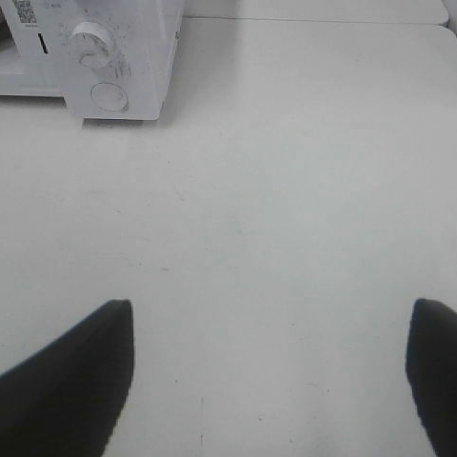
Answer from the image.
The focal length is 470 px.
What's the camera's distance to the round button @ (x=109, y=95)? About 19.1 in.
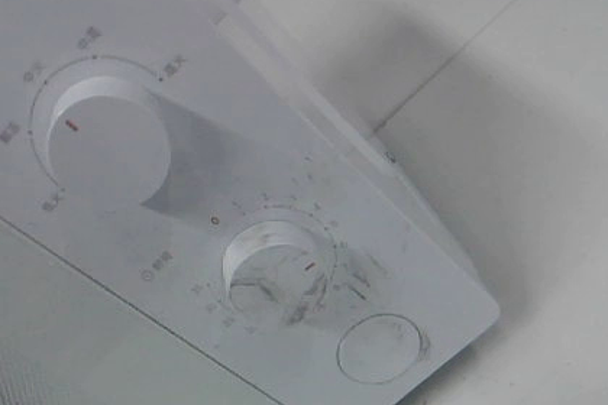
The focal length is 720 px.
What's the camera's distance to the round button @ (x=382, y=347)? About 11.7 in.
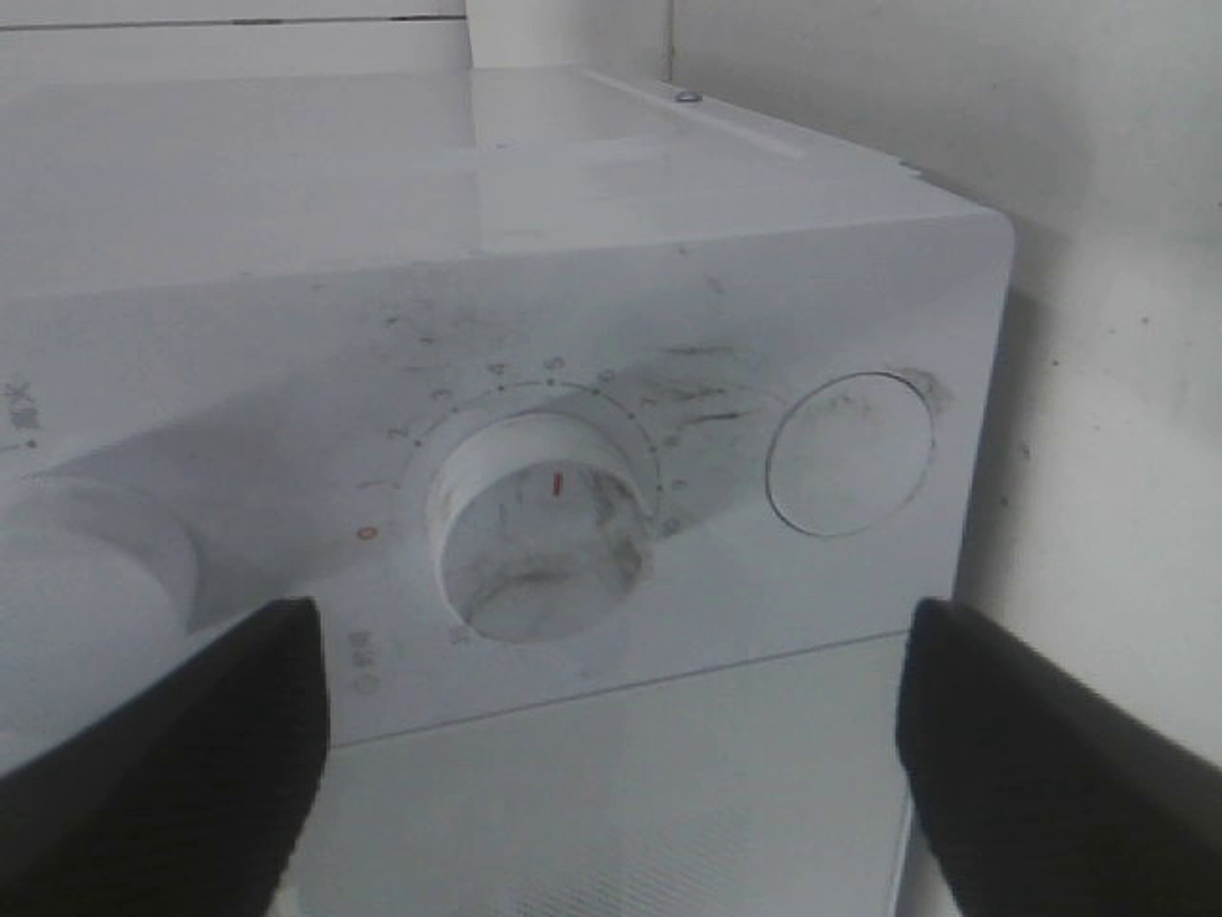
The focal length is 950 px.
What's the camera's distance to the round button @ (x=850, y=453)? About 7.2 in.
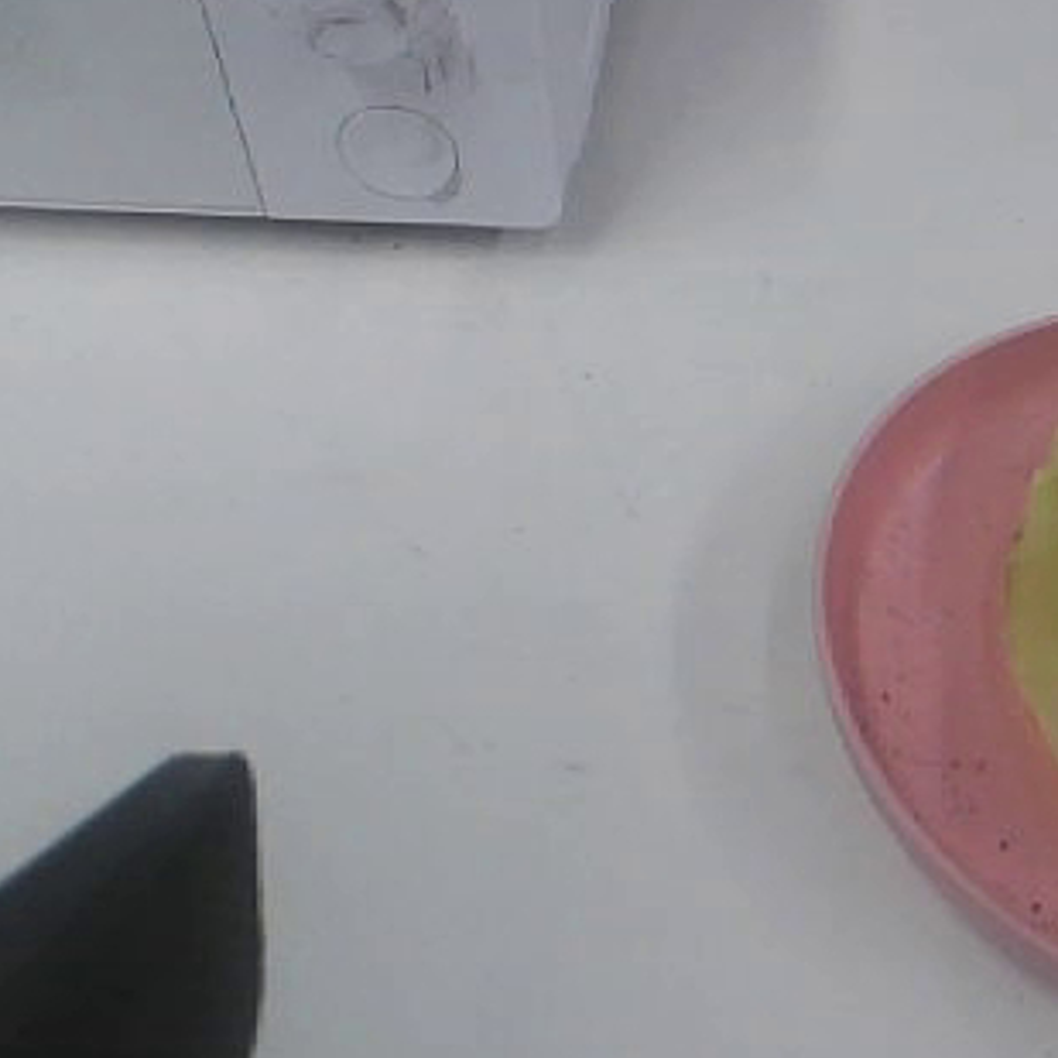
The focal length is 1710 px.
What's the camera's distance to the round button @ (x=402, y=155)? About 20.2 in.
